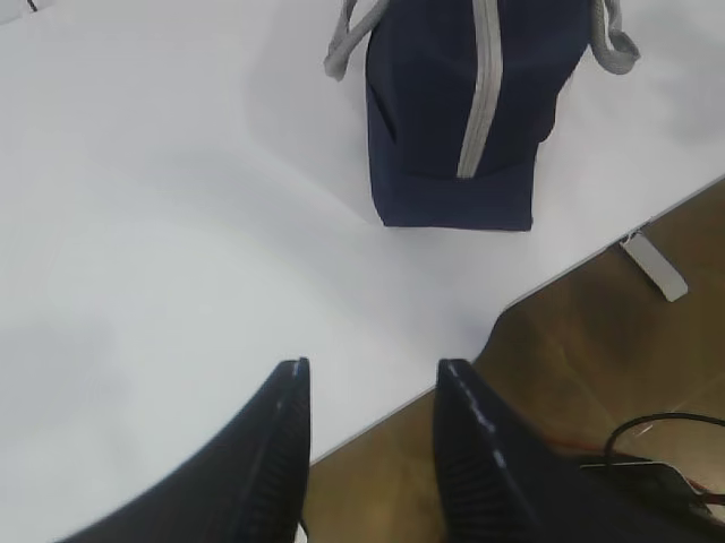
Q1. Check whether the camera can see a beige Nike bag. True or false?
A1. False

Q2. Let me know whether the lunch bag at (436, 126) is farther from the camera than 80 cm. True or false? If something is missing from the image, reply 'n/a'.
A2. False

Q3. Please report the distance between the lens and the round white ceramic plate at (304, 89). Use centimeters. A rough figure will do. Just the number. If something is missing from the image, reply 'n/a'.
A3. n/a

